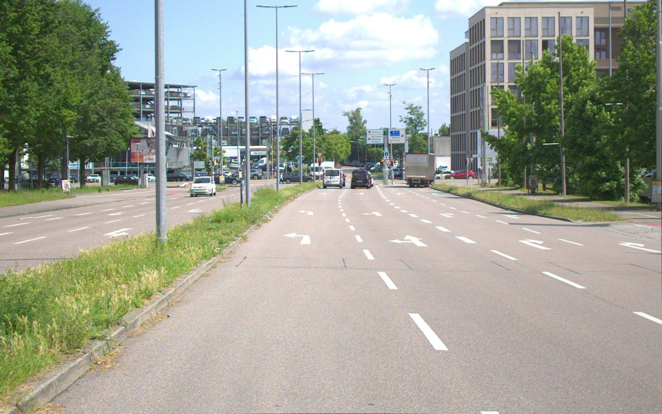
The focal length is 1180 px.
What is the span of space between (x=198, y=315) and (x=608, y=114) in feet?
178

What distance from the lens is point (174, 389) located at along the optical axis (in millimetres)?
8321

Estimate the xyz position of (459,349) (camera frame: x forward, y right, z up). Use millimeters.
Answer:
(10638, 1175, -1313)

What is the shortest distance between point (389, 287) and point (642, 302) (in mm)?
3524

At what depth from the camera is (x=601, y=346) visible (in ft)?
36.4

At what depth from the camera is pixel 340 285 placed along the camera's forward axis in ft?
56.2

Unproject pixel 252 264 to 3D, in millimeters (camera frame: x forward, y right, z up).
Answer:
(20926, -1357, -1075)

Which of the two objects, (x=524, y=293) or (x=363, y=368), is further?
(x=524, y=293)

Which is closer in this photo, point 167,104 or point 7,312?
point 7,312

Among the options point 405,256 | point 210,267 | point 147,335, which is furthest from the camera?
point 405,256

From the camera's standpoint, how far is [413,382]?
8852 mm

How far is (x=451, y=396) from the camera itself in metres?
8.14

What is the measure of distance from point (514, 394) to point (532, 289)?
853 centimetres

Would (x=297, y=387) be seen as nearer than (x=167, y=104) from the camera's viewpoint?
Yes

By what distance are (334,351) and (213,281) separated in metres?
7.06

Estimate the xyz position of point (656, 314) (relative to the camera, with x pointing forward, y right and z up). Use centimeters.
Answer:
(1408, 390, -132)

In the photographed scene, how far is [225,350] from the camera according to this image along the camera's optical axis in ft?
33.7

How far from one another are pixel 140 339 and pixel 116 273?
4.40 meters

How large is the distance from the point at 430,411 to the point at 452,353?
2.71 metres

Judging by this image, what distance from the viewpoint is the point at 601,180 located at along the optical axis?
65.5 m

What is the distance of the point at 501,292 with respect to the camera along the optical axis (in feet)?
53.4

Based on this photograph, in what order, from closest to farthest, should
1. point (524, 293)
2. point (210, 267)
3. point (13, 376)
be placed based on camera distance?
point (13, 376) → point (524, 293) → point (210, 267)

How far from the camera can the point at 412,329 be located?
39.6 ft
